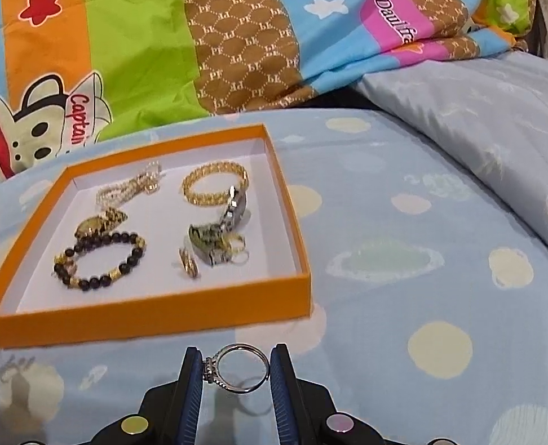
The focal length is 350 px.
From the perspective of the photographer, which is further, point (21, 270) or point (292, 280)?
point (21, 270)

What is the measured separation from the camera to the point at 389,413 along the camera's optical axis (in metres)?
0.131

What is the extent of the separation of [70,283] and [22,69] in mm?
391

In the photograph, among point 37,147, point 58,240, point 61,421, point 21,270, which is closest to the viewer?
point 61,421

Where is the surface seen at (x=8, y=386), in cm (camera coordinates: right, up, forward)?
(-16.0, -9.5, 14.8)

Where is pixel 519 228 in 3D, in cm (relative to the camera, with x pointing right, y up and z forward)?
(19.0, 0.3, 22.1)

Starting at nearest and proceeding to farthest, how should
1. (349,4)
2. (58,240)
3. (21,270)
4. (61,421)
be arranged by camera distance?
(61,421)
(21,270)
(58,240)
(349,4)

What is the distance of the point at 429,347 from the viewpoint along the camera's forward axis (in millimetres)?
155

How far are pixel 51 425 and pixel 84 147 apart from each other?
375mm

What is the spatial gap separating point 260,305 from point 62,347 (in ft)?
0.407

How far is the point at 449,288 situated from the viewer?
0.185 m

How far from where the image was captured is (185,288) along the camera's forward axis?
0.675 feet

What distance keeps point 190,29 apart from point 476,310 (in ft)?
1.597

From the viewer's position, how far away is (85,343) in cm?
17.3

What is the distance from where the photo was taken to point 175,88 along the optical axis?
0.447 m

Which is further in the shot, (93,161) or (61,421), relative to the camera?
(93,161)

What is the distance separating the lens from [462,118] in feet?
0.999

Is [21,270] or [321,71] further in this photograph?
[321,71]

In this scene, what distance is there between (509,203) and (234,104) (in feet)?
1.145

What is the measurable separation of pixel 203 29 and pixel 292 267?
0.410m

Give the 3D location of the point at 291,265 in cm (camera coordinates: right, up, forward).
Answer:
(1.1, -2.6, 21.2)

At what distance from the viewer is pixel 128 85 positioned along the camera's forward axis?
0.435 metres

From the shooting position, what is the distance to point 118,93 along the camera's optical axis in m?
0.436
